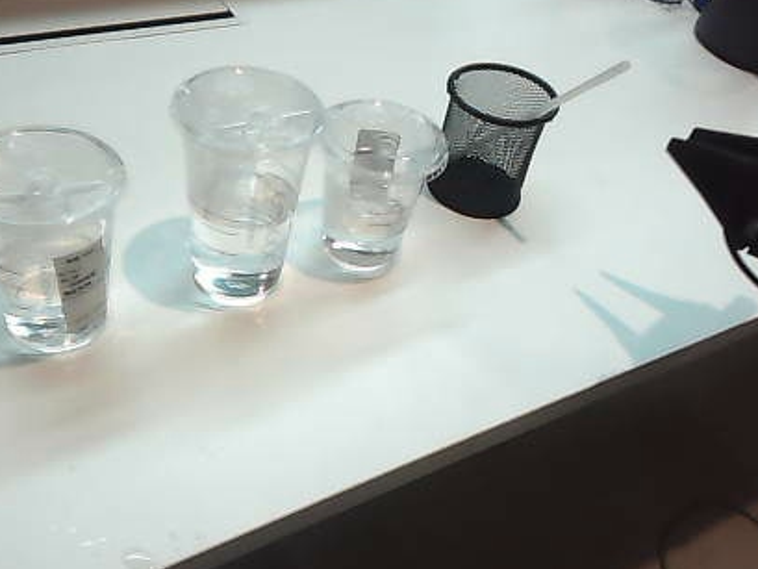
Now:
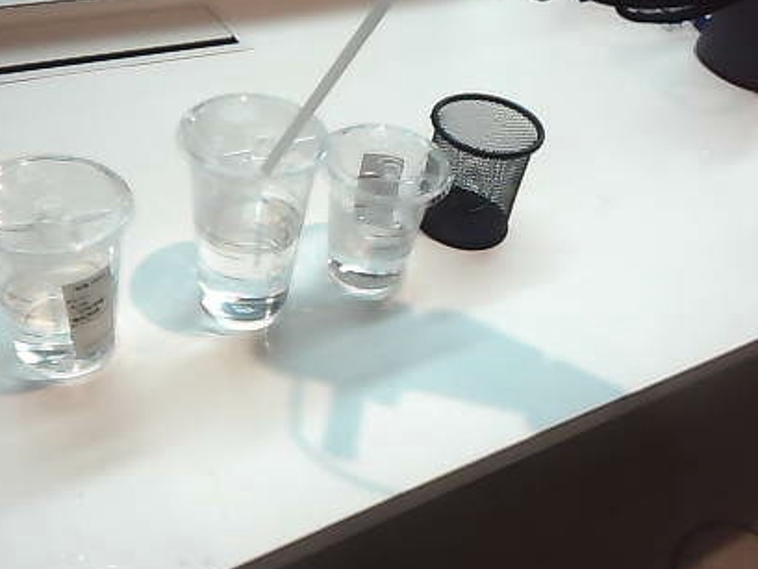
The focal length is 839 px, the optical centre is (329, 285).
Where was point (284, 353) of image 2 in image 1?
[278, 329]
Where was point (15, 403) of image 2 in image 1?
[5, 376]
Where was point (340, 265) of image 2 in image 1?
[334, 242]
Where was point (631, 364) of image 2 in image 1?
[624, 343]
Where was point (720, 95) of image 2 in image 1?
[719, 77]
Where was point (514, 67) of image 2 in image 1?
[512, 45]
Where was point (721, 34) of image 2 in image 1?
[720, 15]
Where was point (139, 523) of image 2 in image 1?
[131, 497]
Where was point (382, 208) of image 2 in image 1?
[378, 185]
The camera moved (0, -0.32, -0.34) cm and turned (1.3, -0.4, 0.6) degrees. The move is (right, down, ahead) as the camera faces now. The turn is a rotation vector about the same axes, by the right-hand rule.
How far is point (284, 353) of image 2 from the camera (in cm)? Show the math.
In image 1: (278, 329)
Lens distortion: small
Corrected for the turn = (278, 329) rotated by (-1.3, 0.4, -0.6) degrees = (284, 349)
Disparity in y = 349 - 353 = -4 px, too small to triangulate
Depth by eye: about 59.7 cm
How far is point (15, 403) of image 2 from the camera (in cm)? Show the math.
In image 1: (5, 376)
Lens distortion: small
Corrected for the turn = (5, 376) rotated by (-1.3, 0.4, -0.6) degrees = (12, 398)
Disparity in y = 398 - 403 = -5 px, too small to triangulate
Depth by eye: about 53.5 cm
